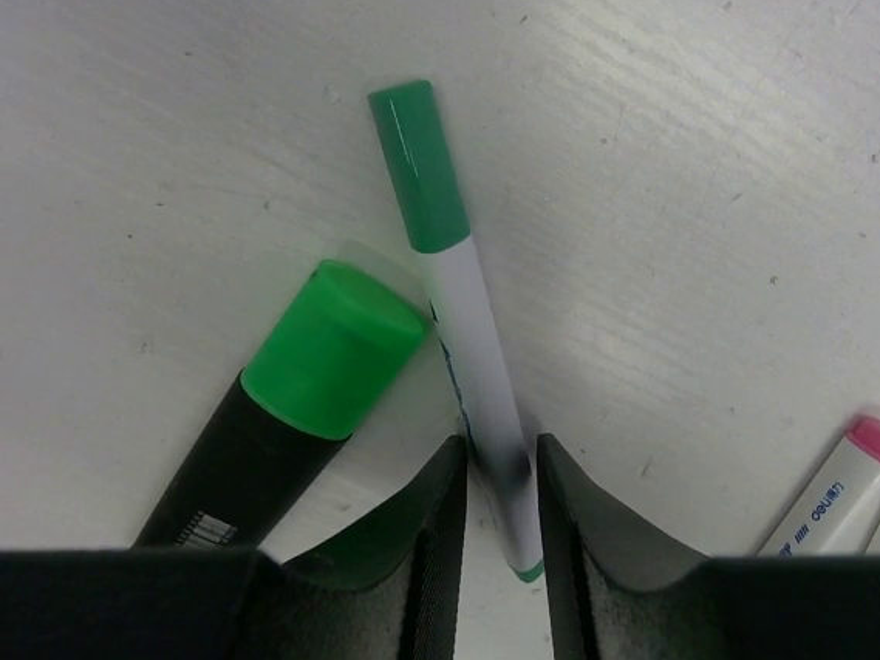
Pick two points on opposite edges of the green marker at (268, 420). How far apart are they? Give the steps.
Physical size ≈ 2.6 cm
Endpoints: (227, 391), (326, 462)
Size in the image = sqrt((326 - 227)^2 + (462 - 391)^2) = 122 px
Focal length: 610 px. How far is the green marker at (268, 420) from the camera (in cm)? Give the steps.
Distance from the camera = focal length * physical size / size in the image = 610 * 2.6 / 122 = 13.0 cm
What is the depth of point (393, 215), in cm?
12.5
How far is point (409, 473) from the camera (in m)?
0.15
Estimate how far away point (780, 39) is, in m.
0.11
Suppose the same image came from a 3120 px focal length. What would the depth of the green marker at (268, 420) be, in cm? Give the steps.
Distance from the camera = focal length * physical size / size in the image = 3120 * 2.6 / 122 = 66.5 cm
